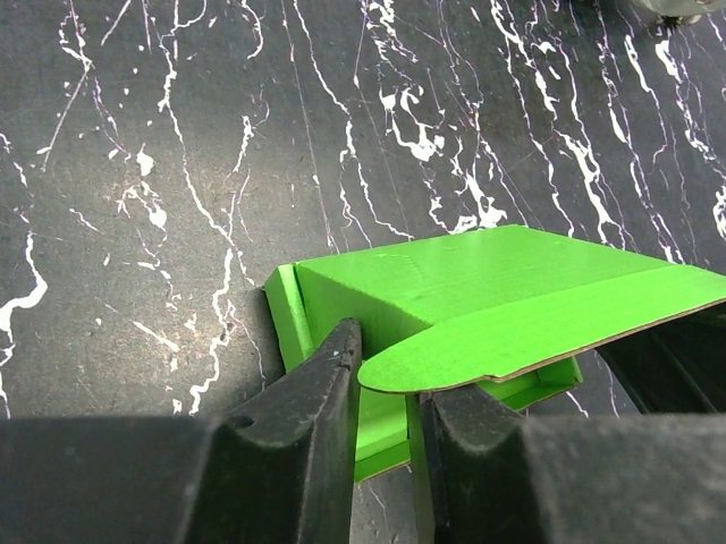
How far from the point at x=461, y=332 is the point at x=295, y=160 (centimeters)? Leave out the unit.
13.2
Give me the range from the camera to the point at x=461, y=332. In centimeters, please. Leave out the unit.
11.7
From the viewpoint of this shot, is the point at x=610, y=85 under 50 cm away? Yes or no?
yes
